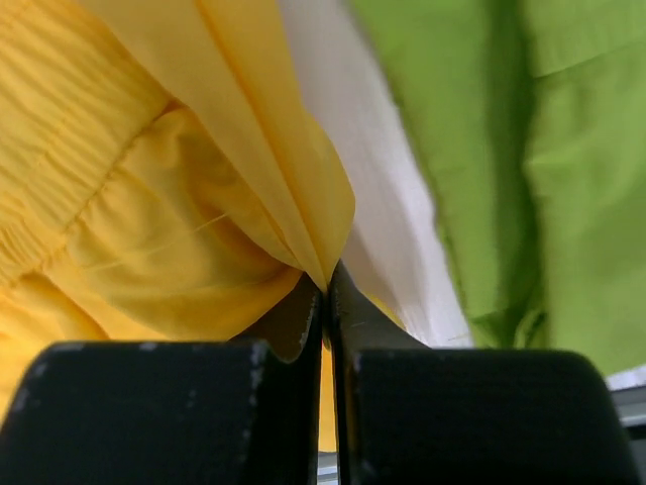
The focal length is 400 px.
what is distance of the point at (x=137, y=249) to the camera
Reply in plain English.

Close to 15.5 cm.

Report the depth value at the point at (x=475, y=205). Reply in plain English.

Around 18.5 cm.

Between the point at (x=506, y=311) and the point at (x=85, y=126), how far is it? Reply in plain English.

I get 20.0 cm.

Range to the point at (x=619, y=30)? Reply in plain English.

14.4 cm or so.

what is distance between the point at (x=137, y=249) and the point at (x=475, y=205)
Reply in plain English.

Around 14.4 cm, point to point.

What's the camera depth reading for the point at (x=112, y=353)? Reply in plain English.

It's 3.5 cm away.

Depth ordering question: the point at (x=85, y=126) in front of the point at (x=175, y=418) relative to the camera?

no

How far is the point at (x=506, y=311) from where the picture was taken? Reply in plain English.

Roughly 20.2 cm from the viewpoint.

